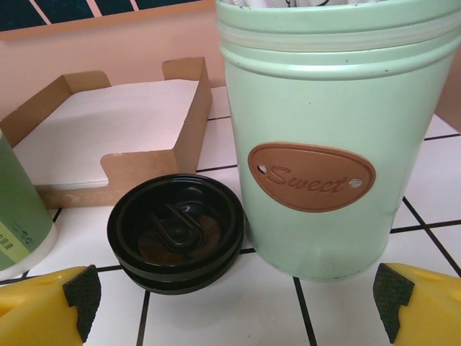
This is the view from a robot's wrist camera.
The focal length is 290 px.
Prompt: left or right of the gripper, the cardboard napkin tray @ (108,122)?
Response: left

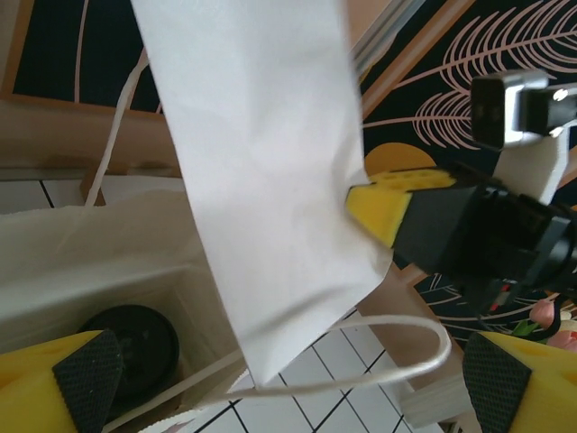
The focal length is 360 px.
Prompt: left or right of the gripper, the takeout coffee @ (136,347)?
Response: left

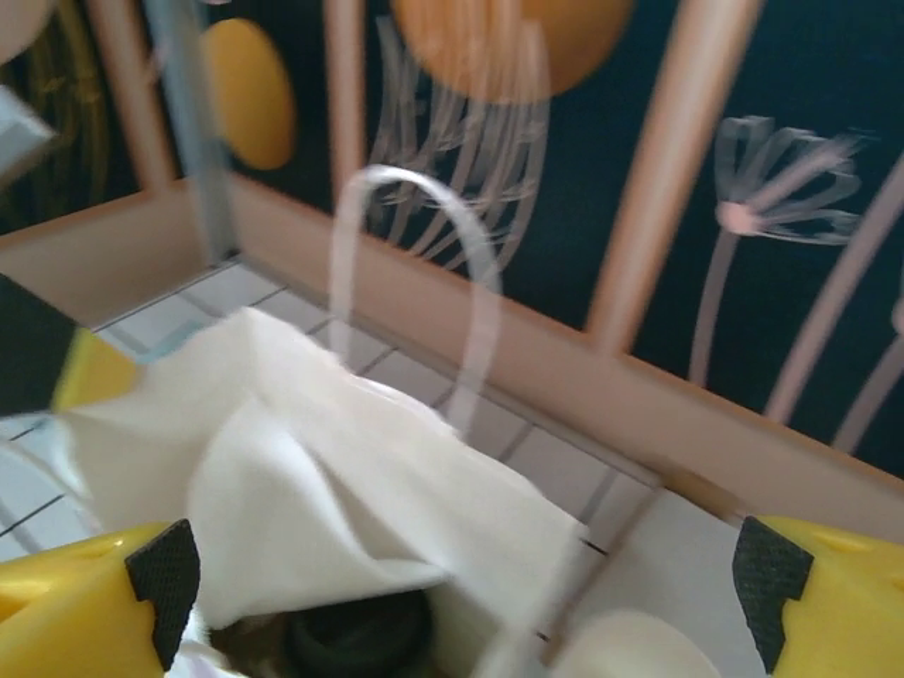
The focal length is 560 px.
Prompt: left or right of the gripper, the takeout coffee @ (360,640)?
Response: left

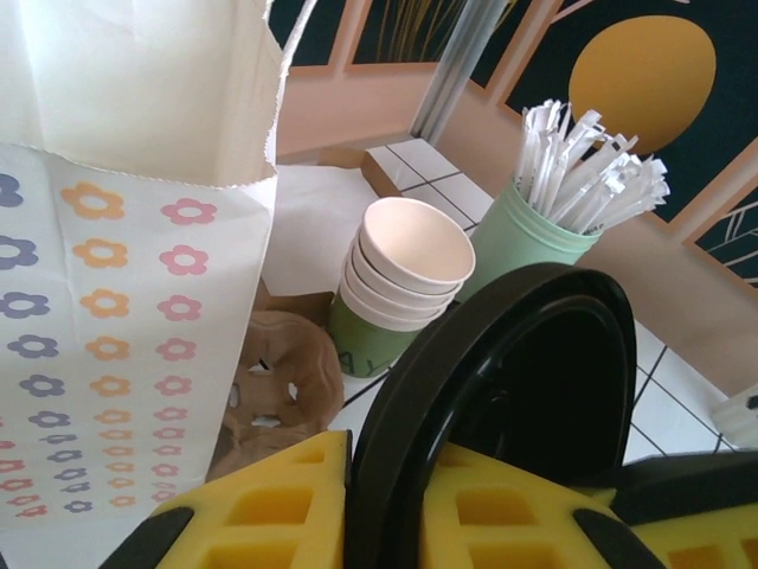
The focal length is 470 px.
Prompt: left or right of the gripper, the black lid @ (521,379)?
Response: right

